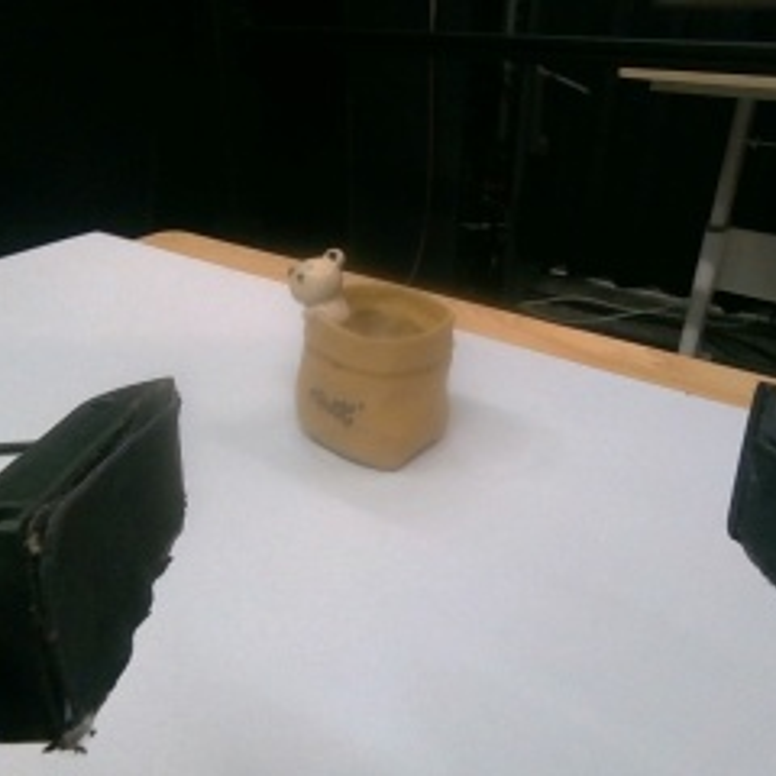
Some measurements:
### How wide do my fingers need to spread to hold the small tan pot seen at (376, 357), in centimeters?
Around 7.8 cm.

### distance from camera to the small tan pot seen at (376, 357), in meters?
Around 0.336 m.

